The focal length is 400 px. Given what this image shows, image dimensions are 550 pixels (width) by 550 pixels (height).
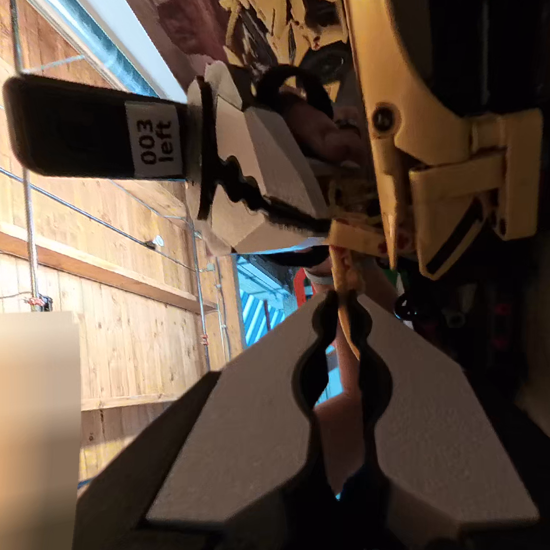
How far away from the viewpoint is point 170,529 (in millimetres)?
62

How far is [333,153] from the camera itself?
0.628 feet

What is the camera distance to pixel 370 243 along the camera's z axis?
0.438 feet

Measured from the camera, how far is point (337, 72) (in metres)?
0.538

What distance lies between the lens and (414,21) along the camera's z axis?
4.01 inches

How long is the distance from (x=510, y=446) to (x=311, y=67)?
54.9 centimetres

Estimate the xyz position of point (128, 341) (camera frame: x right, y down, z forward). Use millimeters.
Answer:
(-1479, 744, 4497)

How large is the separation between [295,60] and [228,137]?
0.388 m

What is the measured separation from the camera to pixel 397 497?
61 millimetres

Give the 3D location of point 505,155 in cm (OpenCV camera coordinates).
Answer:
(5.7, -2.9, 9.4)

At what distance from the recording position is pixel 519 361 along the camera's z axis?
14.0 centimetres

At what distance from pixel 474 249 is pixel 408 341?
0.040 m

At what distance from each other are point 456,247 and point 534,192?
2.3 cm

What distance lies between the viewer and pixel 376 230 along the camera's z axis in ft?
0.441

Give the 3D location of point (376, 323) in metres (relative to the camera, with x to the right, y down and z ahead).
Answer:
(0.030, 0.014, 0.109)

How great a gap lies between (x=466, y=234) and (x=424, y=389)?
4.8 cm

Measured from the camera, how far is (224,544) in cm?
5.7
